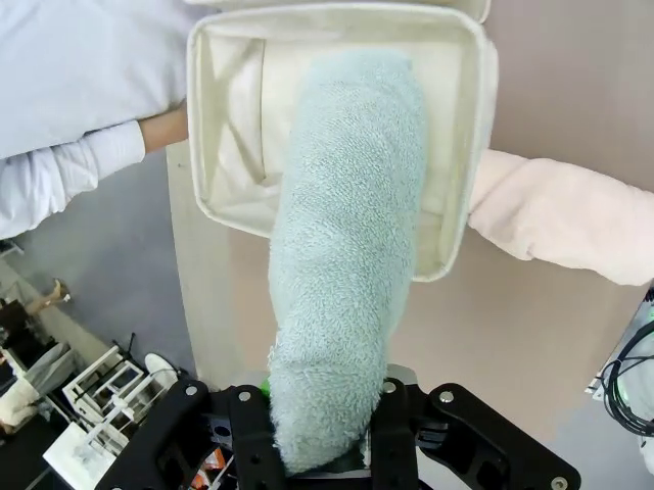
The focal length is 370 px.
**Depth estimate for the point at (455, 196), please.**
~284 mm.

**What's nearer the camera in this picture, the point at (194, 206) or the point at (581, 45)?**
The point at (581, 45).

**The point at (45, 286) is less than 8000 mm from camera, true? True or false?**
True.

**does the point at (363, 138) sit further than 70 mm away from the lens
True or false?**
True.

